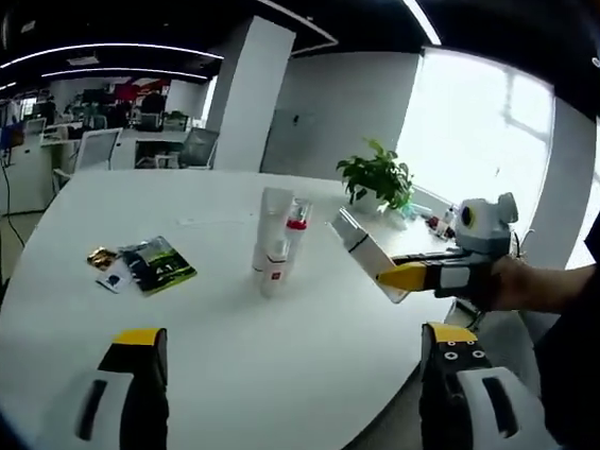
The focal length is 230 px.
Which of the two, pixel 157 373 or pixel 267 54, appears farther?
pixel 267 54

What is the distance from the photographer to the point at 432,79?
1.879 m

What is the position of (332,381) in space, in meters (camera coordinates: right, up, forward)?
(0.047, -0.219, 0.257)

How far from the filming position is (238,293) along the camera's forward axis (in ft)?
1.236

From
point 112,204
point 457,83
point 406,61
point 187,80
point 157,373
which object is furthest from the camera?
point 187,80

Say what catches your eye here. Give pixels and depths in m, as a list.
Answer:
- red cap (296, 225): 0.403 m
- red label (275, 275): 0.371 m
- tall white tube (273, 220): 0.370 m
- potted plant (378, 175): 1.004 m
- round white table (217, 364): 0.238 m
- green packet (158, 265): 0.361 m

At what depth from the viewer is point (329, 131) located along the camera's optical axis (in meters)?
3.012

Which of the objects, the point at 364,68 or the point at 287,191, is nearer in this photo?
the point at 287,191

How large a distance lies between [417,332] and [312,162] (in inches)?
123.10

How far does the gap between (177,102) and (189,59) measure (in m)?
1.218

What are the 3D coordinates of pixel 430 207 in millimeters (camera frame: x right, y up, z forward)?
(1429, 192, 2157)

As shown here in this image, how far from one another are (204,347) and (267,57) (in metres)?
3.257

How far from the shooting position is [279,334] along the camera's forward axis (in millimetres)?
318

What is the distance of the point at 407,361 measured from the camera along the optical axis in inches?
12.12

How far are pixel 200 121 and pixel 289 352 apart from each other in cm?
570.5

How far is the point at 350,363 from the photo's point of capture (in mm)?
292

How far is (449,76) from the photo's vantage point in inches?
67.42

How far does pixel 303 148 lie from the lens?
3.394 meters
